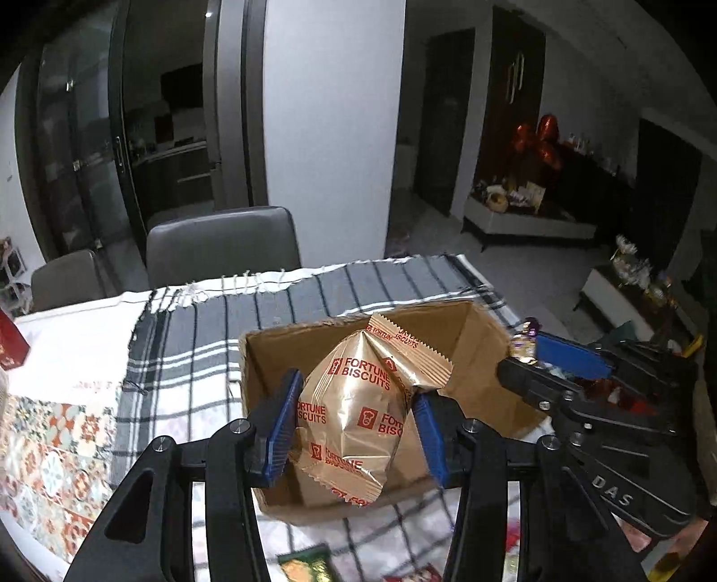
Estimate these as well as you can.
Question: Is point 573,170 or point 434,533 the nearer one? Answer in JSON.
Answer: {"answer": "point 434,533"}

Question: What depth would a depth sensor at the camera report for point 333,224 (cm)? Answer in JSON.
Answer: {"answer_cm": 133.8}

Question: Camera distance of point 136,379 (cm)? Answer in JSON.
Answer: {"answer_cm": 32.5}

